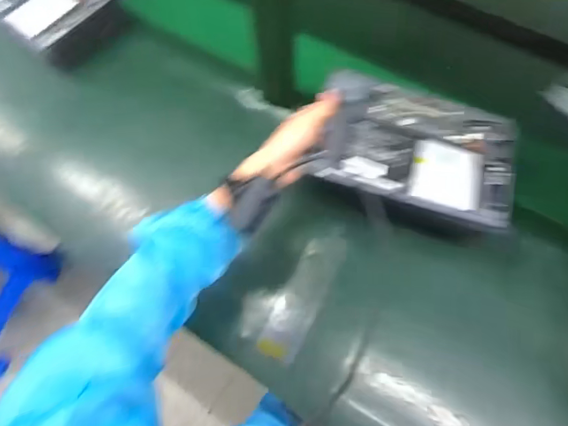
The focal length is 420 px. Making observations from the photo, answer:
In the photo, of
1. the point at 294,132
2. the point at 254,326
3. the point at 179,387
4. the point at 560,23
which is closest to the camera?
the point at 294,132

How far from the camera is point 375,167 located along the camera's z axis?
508mm

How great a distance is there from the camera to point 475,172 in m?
0.51

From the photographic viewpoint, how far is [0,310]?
1.25 meters

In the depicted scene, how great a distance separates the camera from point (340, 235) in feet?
1.95

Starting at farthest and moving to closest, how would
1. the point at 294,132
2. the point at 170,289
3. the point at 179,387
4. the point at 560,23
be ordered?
the point at 179,387 → the point at 560,23 → the point at 294,132 → the point at 170,289

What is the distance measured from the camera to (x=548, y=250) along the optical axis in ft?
1.76

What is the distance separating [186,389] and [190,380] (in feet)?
0.08

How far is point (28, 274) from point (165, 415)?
1.983ft

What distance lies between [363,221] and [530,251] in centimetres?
22.1

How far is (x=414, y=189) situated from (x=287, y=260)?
216 mm

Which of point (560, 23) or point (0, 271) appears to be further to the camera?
point (0, 271)

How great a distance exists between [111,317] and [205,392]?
2.927 ft

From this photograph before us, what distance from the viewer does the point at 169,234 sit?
17.19 inches

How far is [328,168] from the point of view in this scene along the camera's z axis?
509 millimetres

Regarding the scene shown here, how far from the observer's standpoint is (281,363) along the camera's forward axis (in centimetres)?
52.8

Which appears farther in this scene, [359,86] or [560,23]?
[560,23]

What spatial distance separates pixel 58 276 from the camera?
1.38 m

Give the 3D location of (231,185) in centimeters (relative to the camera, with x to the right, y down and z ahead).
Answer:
(-5.8, -3.0, 46.7)

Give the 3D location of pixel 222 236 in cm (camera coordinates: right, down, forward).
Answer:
(-6.5, 2.5, 44.9)

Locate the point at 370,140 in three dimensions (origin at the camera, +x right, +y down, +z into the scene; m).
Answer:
(0.110, -0.092, 0.526)

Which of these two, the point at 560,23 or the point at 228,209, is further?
the point at 560,23

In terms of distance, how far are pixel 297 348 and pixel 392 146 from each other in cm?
28.4
